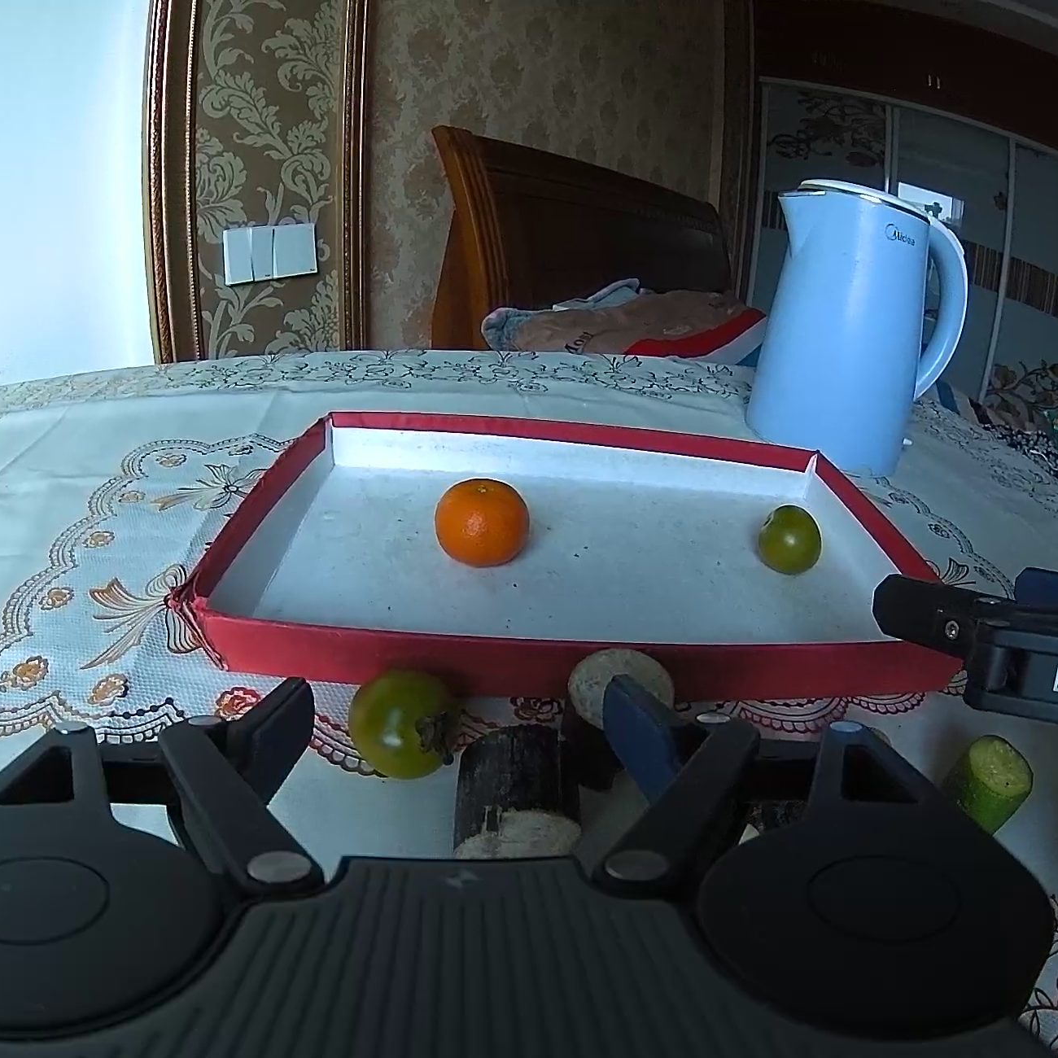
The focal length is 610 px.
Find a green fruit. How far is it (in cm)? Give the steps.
Position in the image: (400, 714)
Edge pixels: (348, 719), (454, 729)
Size in pixels = sqrt((454 - 348)**2 + (729 - 719)**2) = 106 px
Real size ~ 3.1 cm
Depth = focal length * real size / size in pixels = 610 * 3.1 / 106 = 17.8 cm
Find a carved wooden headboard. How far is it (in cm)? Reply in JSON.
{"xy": [545, 229], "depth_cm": 130.2}
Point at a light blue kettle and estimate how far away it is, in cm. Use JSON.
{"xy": [839, 369], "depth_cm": 39.6}
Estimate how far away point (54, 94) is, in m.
0.53
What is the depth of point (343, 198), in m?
0.94
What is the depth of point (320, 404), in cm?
46.8
